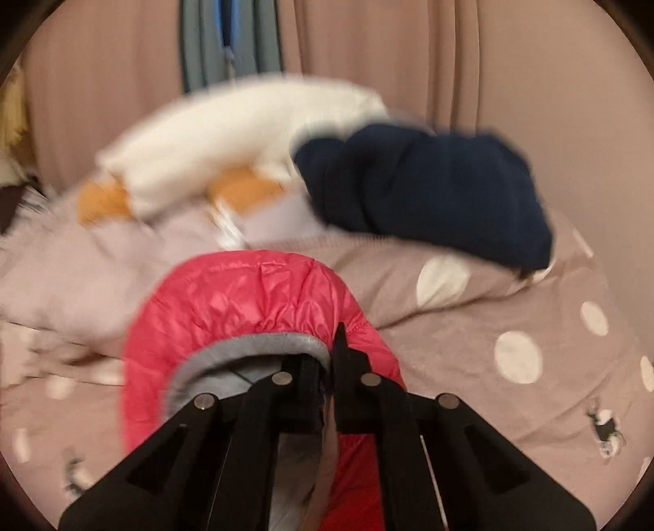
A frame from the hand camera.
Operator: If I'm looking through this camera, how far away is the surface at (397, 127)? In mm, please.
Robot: 178 millimeters.
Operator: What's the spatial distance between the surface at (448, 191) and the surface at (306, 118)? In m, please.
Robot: 0.196 meters.
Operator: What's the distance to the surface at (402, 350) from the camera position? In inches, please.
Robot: 8.1 inches.
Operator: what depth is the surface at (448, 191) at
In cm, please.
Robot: 17.9 centimeters.
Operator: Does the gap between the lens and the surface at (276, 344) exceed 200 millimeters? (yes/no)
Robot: No.
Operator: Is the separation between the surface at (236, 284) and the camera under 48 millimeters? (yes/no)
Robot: No.
